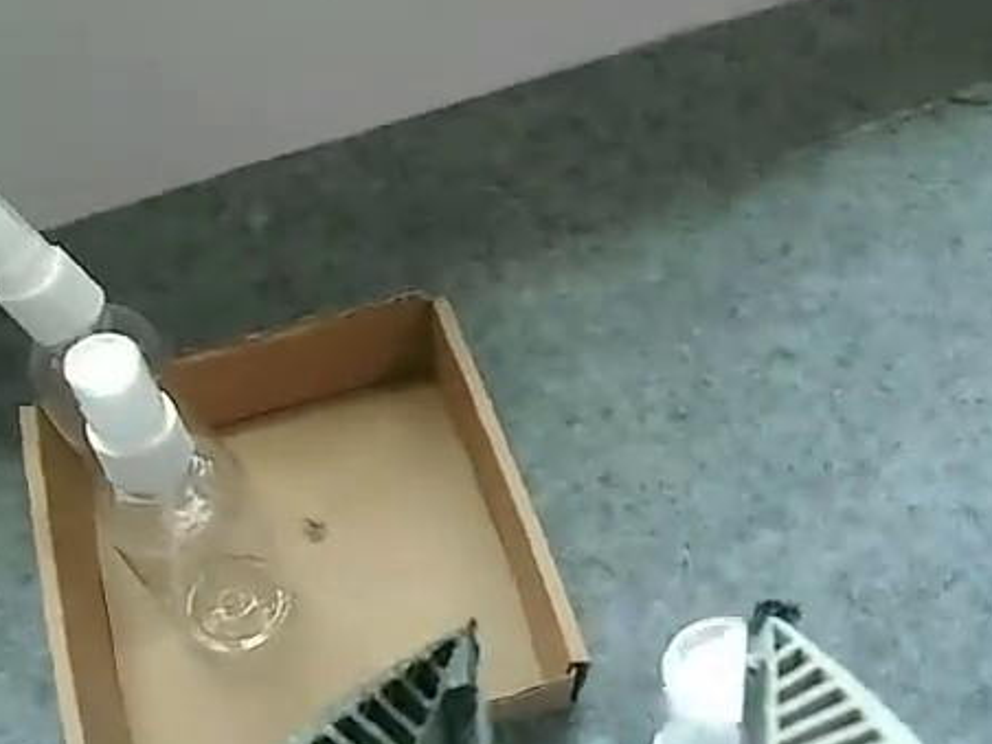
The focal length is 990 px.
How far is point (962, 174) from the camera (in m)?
0.452
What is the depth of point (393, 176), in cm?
45.2
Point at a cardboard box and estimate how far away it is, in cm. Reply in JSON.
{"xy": [361, 422], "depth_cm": 38.9}
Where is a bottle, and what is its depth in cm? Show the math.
Position in the image: (178, 521)
Edge pixels: (108, 539), (224, 452)
Apparent size = √((224 − 108)² + (539 − 452)²) = 145 px
Physical size ≈ 4.0 cm
Depth = focal length × physical size / apparent size = 990 × 4.0 / 145 = 27.3 cm
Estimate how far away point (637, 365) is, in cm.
40.2
